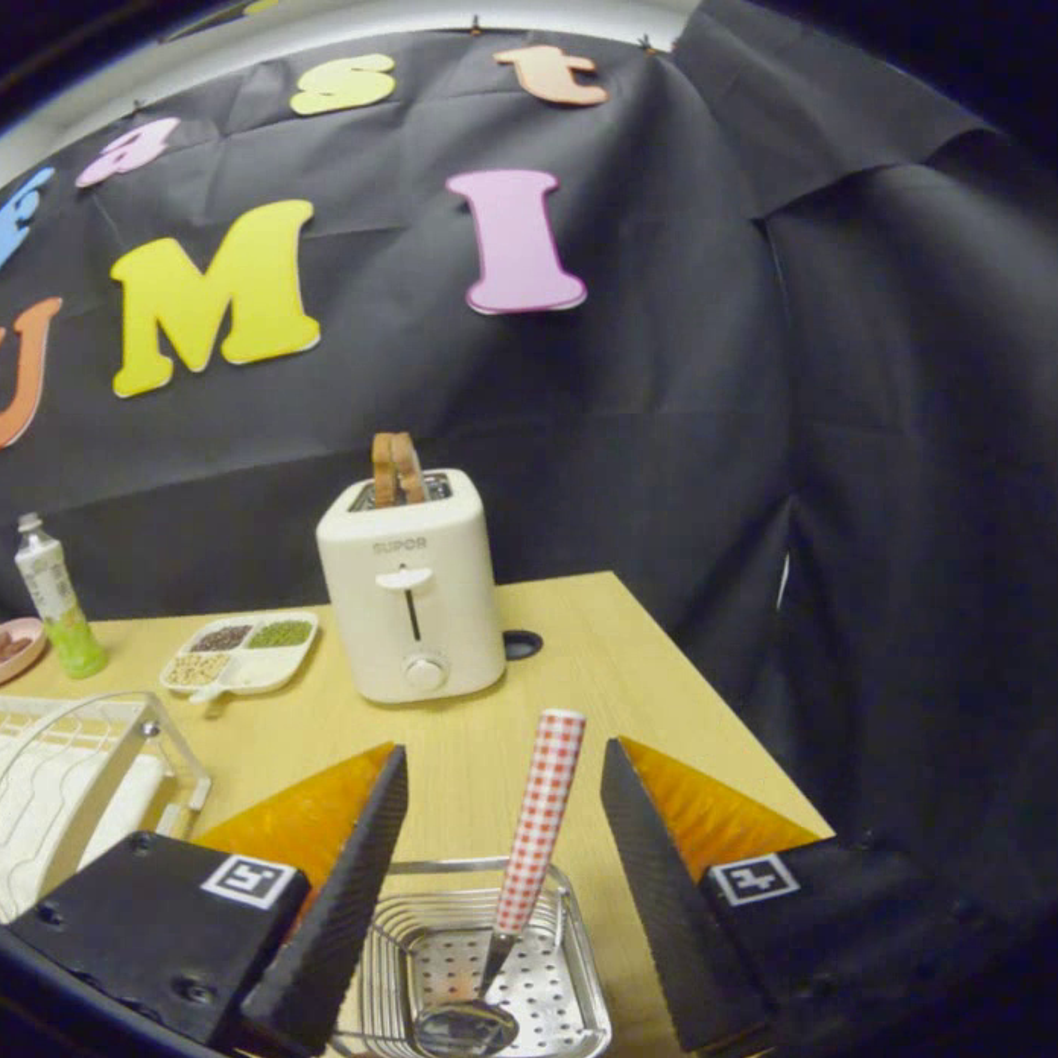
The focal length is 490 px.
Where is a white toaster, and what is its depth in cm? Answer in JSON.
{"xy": [406, 552], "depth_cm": 33.3}
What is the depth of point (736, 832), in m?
0.085
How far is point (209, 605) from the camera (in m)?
0.641
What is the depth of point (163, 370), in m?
0.521
